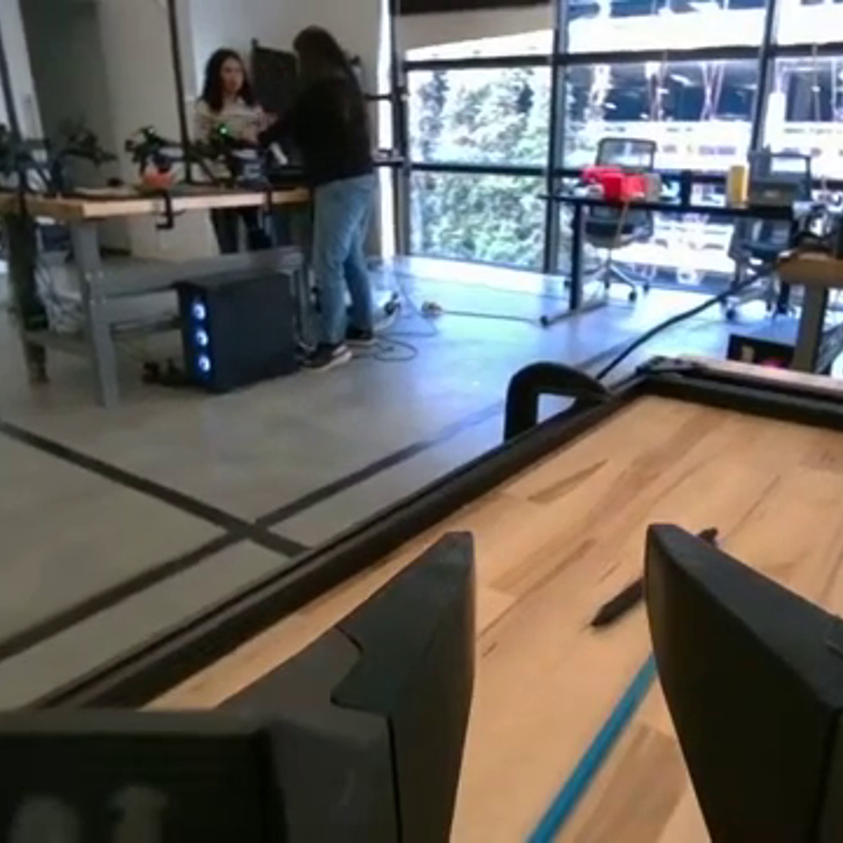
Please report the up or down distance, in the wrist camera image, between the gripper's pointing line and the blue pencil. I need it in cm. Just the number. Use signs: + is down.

18.8

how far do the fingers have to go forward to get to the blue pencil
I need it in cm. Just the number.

14.6

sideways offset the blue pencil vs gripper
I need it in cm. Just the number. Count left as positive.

-2.6

